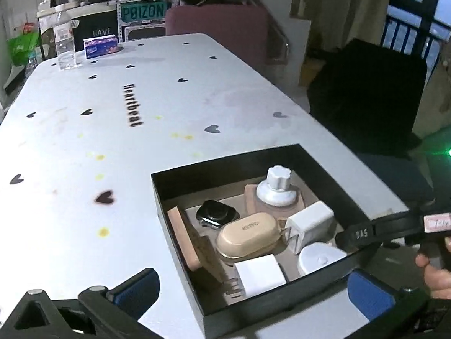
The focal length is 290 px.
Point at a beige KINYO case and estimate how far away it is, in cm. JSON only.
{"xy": [249, 237], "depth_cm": 28.6}
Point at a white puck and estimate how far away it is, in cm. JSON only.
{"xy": [317, 258], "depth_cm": 30.1}
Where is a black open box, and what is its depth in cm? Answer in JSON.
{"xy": [189, 275], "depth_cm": 23.5}
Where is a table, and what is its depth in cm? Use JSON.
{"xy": [74, 139], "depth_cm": 43.5}
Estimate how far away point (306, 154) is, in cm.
35.3
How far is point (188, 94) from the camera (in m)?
0.583
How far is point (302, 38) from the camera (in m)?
2.150
